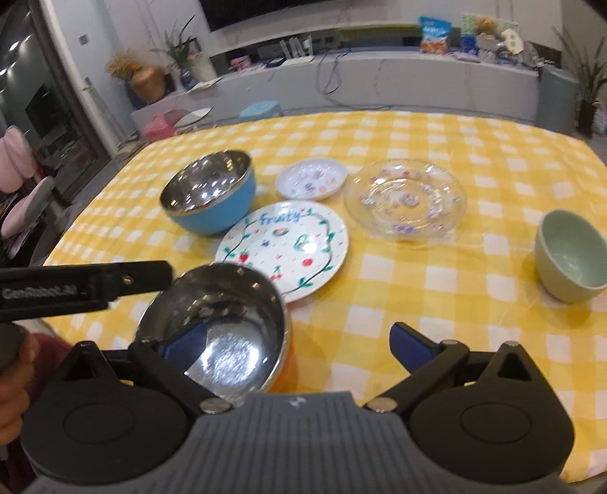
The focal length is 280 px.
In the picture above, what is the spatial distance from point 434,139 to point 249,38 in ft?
6.29

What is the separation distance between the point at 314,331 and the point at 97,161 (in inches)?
118.11

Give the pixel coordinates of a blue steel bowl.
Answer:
(209, 200)

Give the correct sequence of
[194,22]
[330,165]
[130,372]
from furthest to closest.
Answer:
[194,22] → [330,165] → [130,372]

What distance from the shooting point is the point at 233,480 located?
0.04 m

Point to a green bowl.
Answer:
(571,255)

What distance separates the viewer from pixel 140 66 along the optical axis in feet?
6.08

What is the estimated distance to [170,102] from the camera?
6.390ft

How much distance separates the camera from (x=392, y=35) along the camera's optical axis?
134.8 cm

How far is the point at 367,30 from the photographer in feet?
4.51

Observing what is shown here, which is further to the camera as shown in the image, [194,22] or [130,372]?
[194,22]

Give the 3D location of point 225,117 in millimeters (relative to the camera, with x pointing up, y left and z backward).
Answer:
(1041, 552, -1907)

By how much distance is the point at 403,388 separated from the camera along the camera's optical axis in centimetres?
6.4

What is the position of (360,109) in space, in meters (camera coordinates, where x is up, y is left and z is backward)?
(0.909, -0.381, -1.574)

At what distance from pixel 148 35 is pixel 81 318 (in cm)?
257.6

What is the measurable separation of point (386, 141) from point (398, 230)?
0.723 ft

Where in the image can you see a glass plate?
(406, 198)

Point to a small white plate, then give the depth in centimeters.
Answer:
(311, 179), 40.1 centimeters

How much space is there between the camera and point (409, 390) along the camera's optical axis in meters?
0.06

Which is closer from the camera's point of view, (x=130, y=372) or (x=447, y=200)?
(x=130, y=372)

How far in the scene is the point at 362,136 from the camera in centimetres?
46.1
